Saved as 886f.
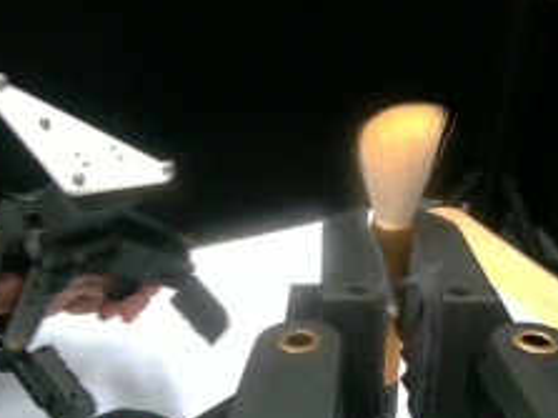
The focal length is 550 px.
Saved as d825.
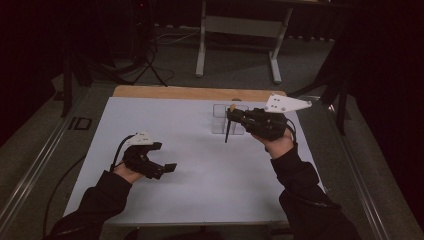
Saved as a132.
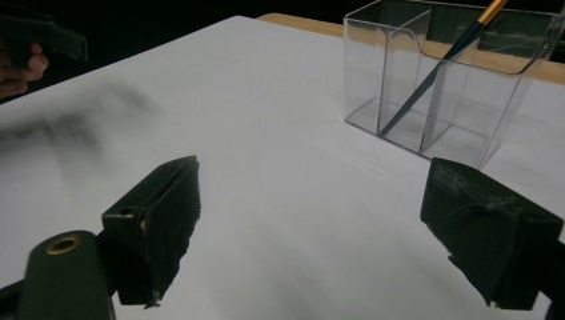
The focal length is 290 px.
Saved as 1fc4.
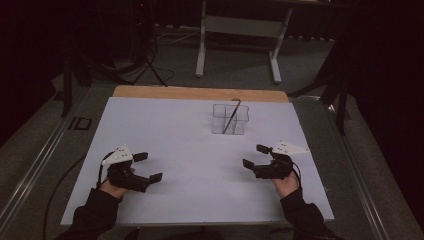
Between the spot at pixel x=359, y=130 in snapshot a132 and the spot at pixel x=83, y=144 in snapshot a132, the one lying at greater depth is the spot at pixel x=83, y=144 in snapshot a132.
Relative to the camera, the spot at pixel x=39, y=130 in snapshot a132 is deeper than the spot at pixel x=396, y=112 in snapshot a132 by 12.8 cm.
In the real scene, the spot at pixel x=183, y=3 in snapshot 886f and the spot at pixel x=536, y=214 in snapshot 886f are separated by 118.5 cm, point to point.
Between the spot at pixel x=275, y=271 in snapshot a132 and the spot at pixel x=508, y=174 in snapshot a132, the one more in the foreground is the spot at pixel x=275, y=271 in snapshot a132.
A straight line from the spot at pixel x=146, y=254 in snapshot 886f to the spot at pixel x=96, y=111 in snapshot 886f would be 84.8 cm long.
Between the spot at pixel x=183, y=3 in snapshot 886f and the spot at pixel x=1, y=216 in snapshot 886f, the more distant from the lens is the spot at pixel x=183, y=3 in snapshot 886f.
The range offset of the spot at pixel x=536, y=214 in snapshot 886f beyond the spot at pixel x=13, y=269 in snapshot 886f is 131.9 cm.
